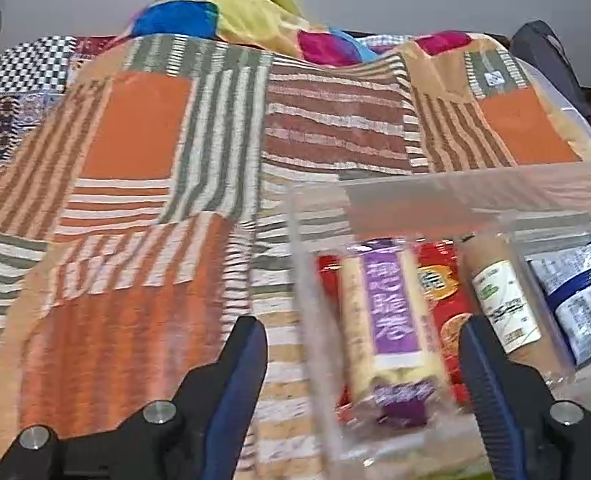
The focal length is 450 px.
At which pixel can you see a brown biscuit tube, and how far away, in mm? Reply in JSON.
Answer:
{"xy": [500, 303], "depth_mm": 236}

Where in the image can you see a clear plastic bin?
(474, 190)

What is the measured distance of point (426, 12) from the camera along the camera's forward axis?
4.659 ft

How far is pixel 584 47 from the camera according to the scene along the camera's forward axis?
4.991 feet

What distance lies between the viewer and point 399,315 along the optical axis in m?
0.21

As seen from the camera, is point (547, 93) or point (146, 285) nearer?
point (146, 285)

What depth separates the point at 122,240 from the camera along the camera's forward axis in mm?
391

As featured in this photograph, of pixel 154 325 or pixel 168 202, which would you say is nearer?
pixel 154 325

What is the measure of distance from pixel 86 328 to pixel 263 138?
0.29 meters

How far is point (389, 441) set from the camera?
0.15 meters

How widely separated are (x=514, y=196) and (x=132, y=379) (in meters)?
0.27

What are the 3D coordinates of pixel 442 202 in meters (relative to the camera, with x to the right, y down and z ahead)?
(0.091, -0.023, 0.267)

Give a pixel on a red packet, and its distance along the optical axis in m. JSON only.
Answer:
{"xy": [441, 288], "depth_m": 0.255}

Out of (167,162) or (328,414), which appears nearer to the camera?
(328,414)

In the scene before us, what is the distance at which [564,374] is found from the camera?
0.20m

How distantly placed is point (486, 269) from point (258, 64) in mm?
448

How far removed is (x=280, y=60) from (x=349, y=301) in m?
0.47

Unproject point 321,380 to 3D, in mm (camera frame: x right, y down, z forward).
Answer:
(9, 57, 174)

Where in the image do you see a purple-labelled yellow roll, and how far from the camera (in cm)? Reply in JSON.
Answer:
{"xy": [390, 325], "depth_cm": 21.2}

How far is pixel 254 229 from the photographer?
0.37 metres

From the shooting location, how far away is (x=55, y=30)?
1317 mm
